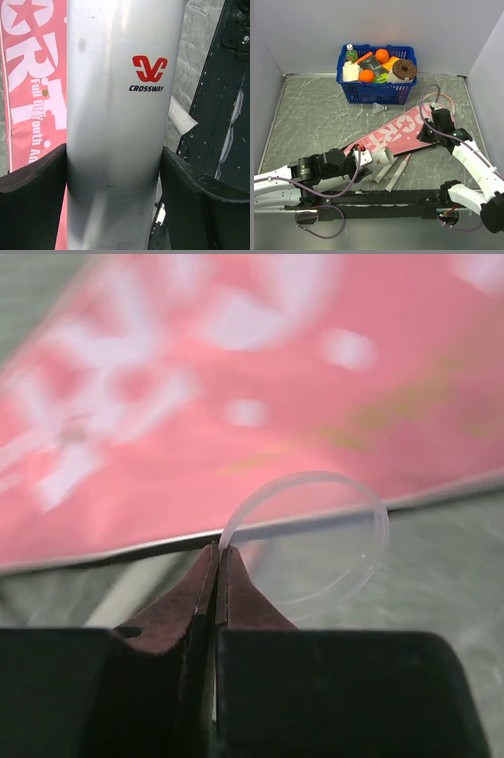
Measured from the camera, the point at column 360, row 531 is 17 cm away.
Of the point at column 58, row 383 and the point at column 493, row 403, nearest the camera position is the point at column 493, row 403.
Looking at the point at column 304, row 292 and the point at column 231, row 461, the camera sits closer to the point at column 304, row 292.
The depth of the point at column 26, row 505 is 34 cm.
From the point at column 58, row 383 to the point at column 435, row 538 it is 29 cm.
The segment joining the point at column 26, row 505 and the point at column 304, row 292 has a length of 27 cm.
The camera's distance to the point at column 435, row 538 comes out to 25 cm.
